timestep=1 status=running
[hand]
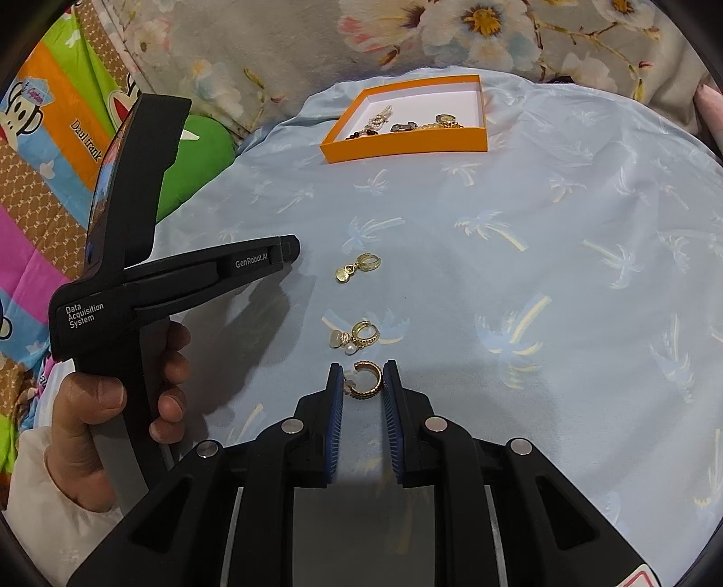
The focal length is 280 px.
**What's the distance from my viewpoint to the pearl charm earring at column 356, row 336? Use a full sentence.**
In camera coordinates, the pearl charm earring at column 356, row 336 has a depth of 15.0 cm.

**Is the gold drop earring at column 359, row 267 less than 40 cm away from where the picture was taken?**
Yes

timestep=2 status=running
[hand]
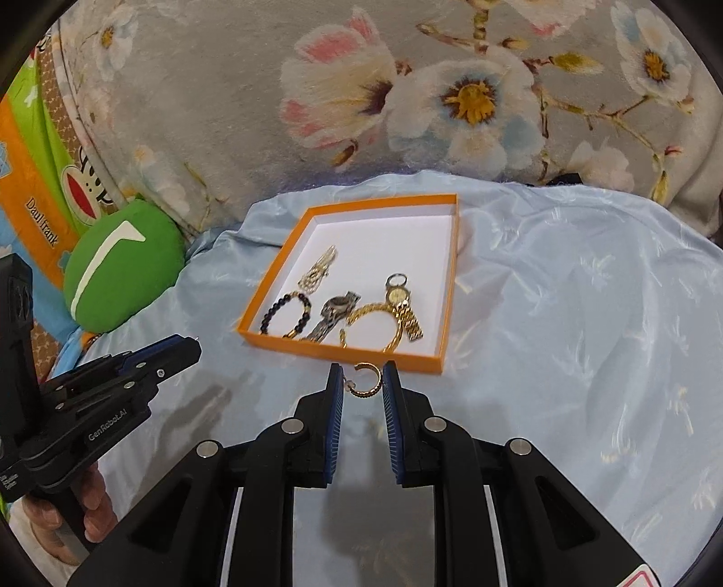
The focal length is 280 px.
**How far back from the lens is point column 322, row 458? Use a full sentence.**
Looking through the camera, point column 322, row 458 is about 6.8 cm away.

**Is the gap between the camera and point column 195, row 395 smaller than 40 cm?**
Yes

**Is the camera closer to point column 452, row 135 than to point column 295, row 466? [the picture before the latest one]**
No

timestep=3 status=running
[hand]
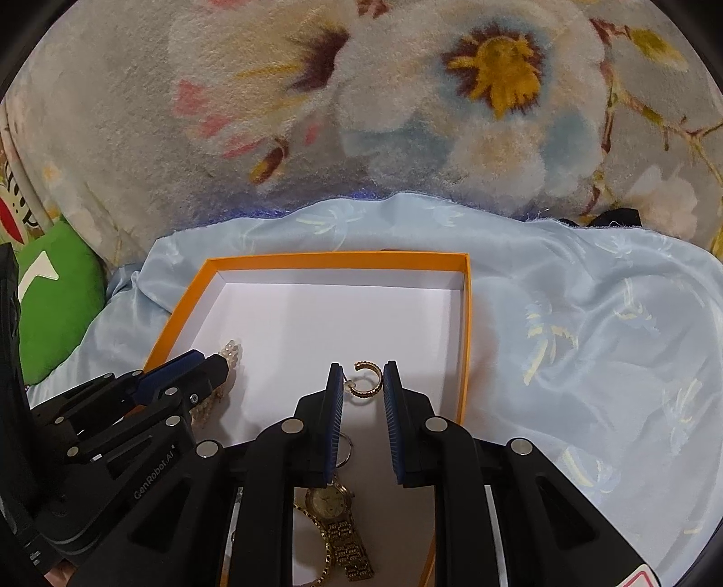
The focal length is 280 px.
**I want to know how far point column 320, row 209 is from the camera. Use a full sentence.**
The camera depth at point column 320, row 209 is 19.6 cm.

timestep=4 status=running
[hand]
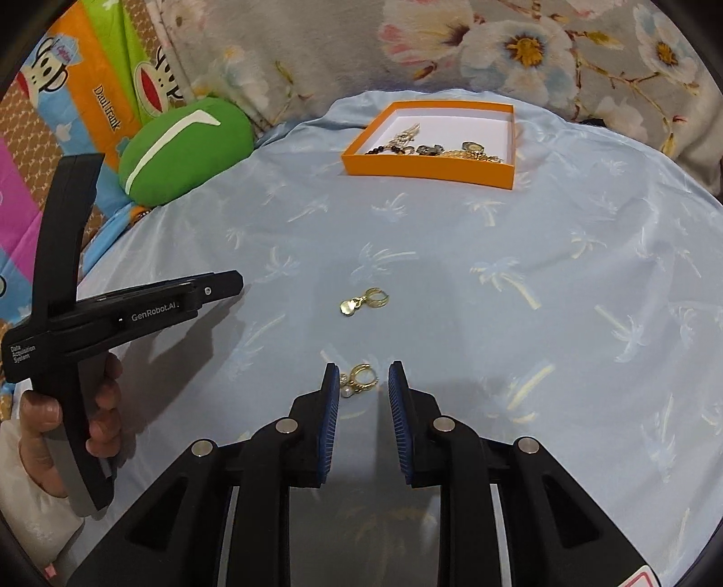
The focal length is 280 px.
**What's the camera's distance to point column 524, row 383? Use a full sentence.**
Point column 524, row 383 is at a depth of 12.0 cm.

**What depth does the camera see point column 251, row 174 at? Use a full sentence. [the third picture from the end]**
The estimated depth of point column 251, row 174 from the camera is 41.5 cm.

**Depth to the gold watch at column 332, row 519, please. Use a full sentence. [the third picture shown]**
The gold watch at column 332, row 519 appears at a camera distance of 10.0 cm.

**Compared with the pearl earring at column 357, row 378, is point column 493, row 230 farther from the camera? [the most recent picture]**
Yes

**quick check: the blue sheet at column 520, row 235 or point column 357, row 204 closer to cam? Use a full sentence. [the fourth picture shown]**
For the blue sheet at column 520, row 235 versus point column 357, row 204, closer to the camera is the blue sheet at column 520, row 235.

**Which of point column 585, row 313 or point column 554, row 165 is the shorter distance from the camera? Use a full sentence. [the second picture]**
Comparing how far point column 585, row 313 and point column 554, row 165 are from the camera, the nearer is point column 585, row 313.

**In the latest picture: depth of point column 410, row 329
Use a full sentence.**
The z-distance from the camera to point column 410, row 329 is 15.7 cm.

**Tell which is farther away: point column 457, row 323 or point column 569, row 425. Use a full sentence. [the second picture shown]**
Of point column 457, row 323 and point column 569, row 425, the one with the larger depth is point column 457, row 323.

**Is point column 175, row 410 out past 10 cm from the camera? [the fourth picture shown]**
Yes

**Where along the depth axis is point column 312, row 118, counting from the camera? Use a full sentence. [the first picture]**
The camera sees point column 312, row 118 at a depth of 44.2 cm.

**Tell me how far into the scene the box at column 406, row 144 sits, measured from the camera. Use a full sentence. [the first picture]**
From the lens, the box at column 406, row 144 is about 27.9 cm away.

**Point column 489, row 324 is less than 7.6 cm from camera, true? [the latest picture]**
No

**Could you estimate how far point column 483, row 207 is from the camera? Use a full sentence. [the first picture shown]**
The estimated depth of point column 483, row 207 from the camera is 19.0 cm.

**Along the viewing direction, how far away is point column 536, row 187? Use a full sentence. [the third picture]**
The camera is separated from point column 536, row 187 by 18.7 cm.

